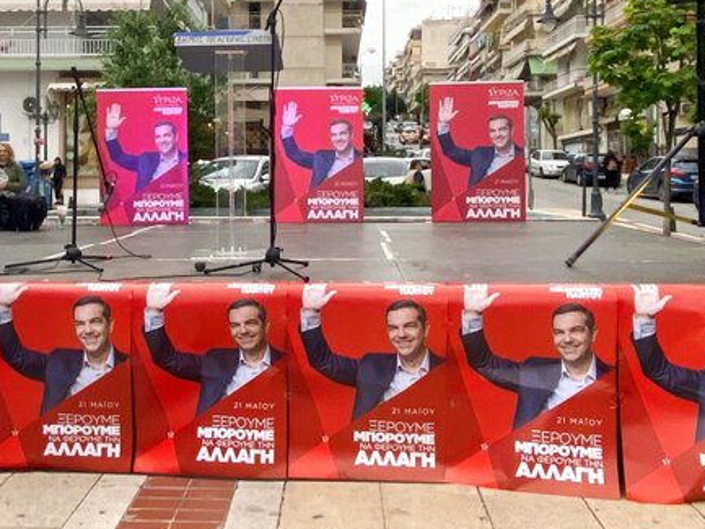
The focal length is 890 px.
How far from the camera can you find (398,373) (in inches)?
179

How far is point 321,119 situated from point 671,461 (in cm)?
1093

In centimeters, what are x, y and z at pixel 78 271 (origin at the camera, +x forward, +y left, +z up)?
(655, 204, -5)

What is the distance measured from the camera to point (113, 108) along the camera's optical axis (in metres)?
14.6

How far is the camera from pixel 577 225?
13.2 m

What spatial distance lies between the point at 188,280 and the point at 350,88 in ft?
33.8

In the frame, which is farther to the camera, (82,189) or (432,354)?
(82,189)

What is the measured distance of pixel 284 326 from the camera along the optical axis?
4.59m

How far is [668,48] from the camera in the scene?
31453 millimetres

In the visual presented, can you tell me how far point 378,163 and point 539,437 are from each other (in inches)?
840

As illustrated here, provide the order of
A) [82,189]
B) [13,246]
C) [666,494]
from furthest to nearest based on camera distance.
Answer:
[82,189] → [13,246] → [666,494]

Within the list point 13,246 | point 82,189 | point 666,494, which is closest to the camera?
point 666,494

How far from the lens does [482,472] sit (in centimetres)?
454

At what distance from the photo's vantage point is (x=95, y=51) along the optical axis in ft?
111

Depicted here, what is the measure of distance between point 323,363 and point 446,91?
10.2m

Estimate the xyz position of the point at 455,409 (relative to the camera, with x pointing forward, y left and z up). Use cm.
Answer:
(455, -51, -73)

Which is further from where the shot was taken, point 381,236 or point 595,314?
point 381,236

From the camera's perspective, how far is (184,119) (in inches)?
584

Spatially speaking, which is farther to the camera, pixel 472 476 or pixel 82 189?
pixel 82 189

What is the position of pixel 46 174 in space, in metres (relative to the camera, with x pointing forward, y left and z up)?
(16.41, 5.77, 1.69)

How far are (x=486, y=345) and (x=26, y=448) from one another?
2.47m

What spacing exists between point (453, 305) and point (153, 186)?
11.1m

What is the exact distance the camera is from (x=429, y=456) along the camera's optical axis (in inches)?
180
